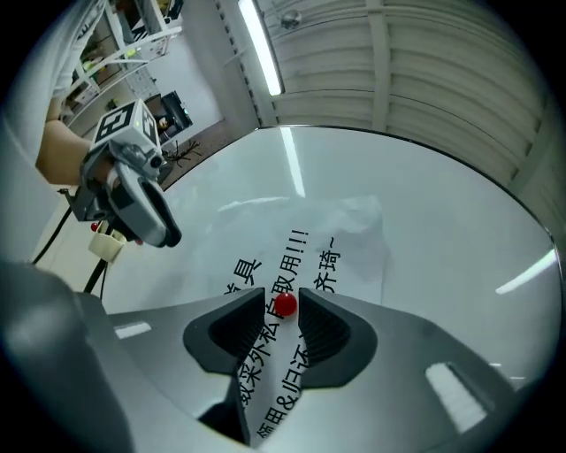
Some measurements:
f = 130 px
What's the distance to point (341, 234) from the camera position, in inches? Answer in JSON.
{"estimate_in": 5.0}

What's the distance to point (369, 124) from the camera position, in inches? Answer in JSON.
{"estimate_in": 42.9}

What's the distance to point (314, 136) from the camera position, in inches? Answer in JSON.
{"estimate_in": 12.4}

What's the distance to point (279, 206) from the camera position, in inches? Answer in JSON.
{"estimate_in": 6.8}

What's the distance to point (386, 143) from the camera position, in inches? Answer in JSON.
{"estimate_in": 8.9}

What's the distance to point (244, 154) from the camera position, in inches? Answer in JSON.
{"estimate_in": 13.8}

